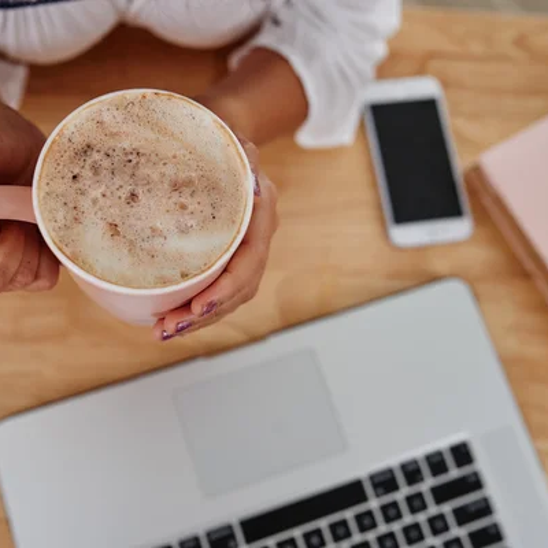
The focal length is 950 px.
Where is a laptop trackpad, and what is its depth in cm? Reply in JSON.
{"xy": [259, 422], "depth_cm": 65.7}
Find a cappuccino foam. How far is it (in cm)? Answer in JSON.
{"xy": [143, 191], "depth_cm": 47.3}
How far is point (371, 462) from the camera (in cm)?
65.9
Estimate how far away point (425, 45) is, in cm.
73.2
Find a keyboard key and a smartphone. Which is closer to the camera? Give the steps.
Keyboard key: at (303, 511), depth ≈ 64.3 cm
Smartphone: at (417, 163), depth ≈ 71.1 cm
Compare the depths: 64.3 < 71.1
Closer: keyboard key
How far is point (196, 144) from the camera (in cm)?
48.0
